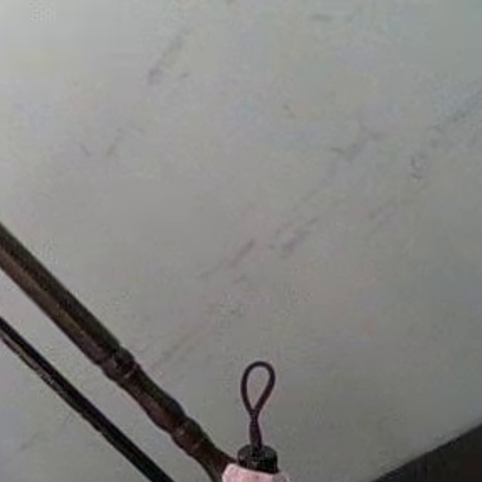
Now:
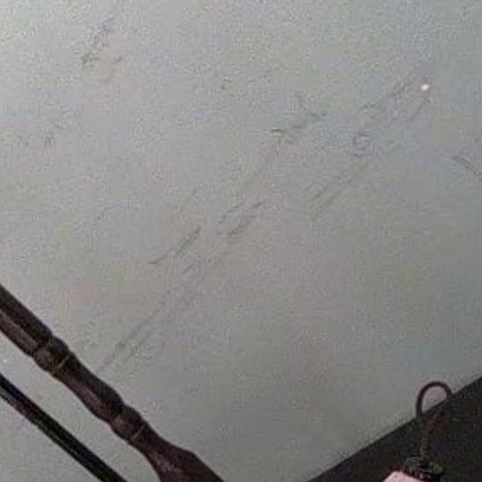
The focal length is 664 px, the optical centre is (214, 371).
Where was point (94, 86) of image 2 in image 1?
[159, 101]
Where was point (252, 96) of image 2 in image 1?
[314, 115]
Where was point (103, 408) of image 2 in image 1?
[165, 418]
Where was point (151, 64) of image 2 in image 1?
[216, 81]
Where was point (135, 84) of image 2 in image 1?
[199, 100]
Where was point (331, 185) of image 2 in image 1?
[387, 204]
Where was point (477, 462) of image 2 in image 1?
out of view
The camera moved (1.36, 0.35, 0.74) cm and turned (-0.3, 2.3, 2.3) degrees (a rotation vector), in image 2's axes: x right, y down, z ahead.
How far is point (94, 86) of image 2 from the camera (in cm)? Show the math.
Match in image 1: (159, 101)
Lens distortion: small
Without the rotation = (159, 101) rotated by (0.3, -2.3, -2.3) degrees = (121, 99)
Parallax in x = 121 − 94 = 27 px
Pixels from centre = 121 − 214 = -93 px
Depth = (focal length × move right − pixels from centre × move ahead) ÷ parallax = (664 × 1.36 − (-93) × 0.74) ÷ 27 = (903.04 − (-68.82)) ÷ 27 = 971.86 ÷ 27 = 36.0 cm
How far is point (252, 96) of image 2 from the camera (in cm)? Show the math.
Match in image 1: (314, 115)
Lens distortion: small
Without the rotation = (314, 115) rotated by (0.3, -2.3, -2.3) degrees = (277, 109)
Parallax in x = 277 − 252 = 25 px
Pixels from centre = 277 − 214 = 63 px
Depth = (focal length × move right − pixels from centre × move ahead) ÷ parallax = (664 × 1.36 − 63 × 0.74) ÷ 25 = (903.04 − 46.62) ÷ 25 = 856.42 ÷ 25 = 34.3 cm
